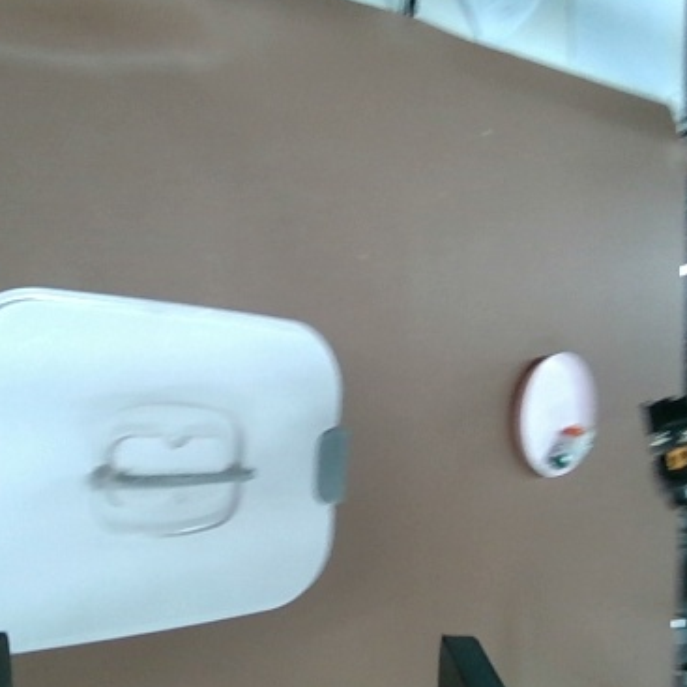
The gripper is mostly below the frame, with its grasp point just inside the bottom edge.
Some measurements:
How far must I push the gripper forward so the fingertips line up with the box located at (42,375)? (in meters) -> Around 0.304 meters to go.
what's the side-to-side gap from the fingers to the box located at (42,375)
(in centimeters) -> About 13.6 centimeters to the left.
